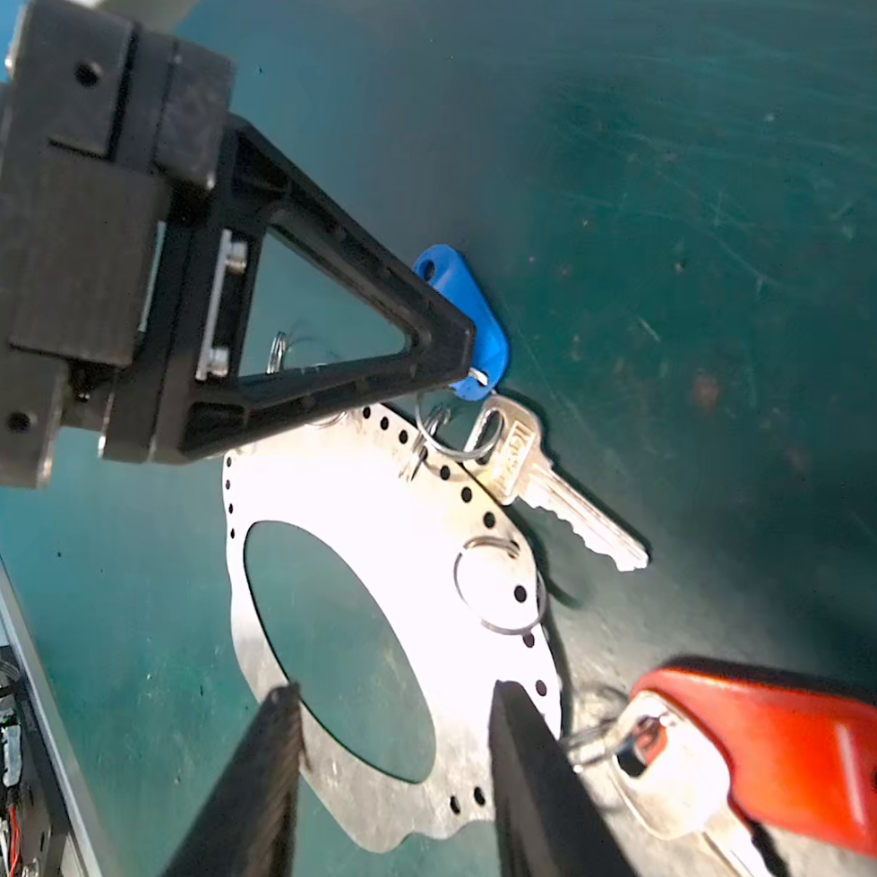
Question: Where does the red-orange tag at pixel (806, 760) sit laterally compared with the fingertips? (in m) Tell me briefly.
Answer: Something like 0.072m right.

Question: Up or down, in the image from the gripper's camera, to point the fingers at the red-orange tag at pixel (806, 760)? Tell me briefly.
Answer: Camera frame says down.

